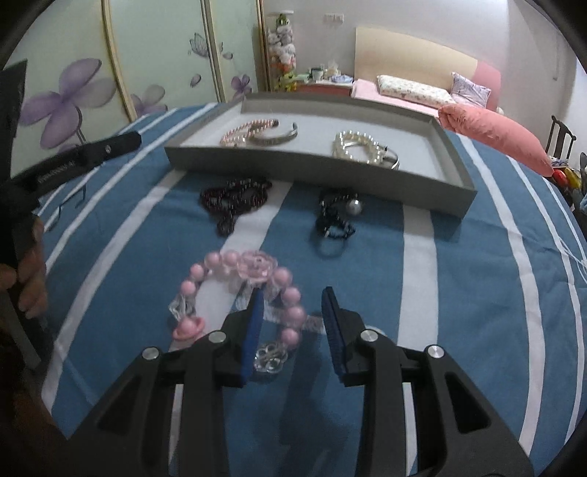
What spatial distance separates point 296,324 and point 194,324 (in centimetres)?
6.0

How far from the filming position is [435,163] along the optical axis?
22.6 centimetres

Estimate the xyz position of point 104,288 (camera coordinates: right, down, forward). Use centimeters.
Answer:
(-16.1, 4.3, 14.0)

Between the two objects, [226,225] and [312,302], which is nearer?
[312,302]

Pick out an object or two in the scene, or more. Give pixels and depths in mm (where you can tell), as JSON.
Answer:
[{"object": "flower", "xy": [256, 266], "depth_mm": 142}, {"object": "dark red bead bracelet", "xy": [234, 202]}, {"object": "grey tray", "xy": [315, 172], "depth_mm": 187}, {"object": "pearl", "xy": [354, 207], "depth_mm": 170}, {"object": "bangle", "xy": [363, 146]}]

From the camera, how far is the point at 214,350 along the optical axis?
2.67 inches

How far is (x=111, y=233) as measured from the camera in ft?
0.595

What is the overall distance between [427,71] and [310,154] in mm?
2173

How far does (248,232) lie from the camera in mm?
171

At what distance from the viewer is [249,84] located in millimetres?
1633

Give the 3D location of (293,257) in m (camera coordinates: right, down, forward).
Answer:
(0.001, 0.012, 0.154)

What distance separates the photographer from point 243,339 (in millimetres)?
76

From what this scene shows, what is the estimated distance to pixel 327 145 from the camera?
0.821 feet

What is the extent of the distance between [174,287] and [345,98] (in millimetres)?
343

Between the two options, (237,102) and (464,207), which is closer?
(464,207)

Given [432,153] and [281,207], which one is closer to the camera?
[281,207]

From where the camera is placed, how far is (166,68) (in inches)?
32.28

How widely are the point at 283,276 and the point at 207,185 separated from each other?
0.452 ft
